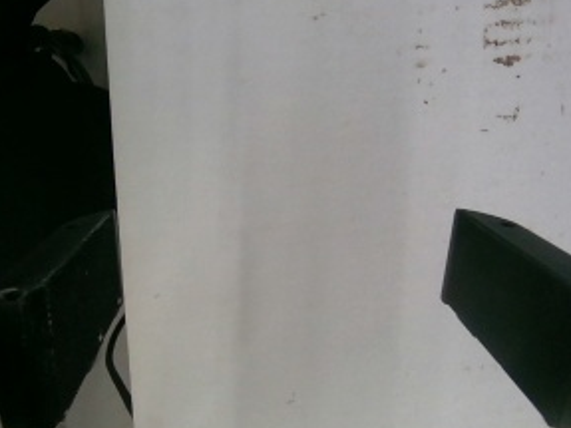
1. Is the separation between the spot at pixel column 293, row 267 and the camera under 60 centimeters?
Yep
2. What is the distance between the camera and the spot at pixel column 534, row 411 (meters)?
0.303 meters
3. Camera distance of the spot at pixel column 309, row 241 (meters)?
0.265 meters
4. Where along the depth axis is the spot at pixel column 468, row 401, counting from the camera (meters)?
0.294 meters
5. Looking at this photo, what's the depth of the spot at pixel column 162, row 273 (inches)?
10.0 inches
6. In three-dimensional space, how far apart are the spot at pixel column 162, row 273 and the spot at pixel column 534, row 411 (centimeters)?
26.1 centimeters
